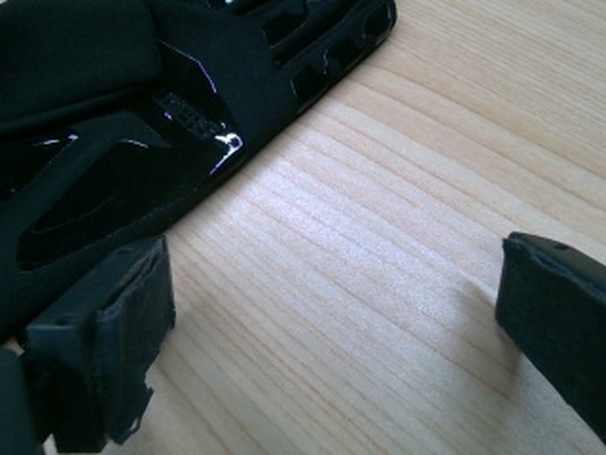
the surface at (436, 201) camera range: 12.3 cm
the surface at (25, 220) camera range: 11.3 cm
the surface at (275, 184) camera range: 12.8 cm
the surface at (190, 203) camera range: 12.1 cm
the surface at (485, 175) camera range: 12.7 cm
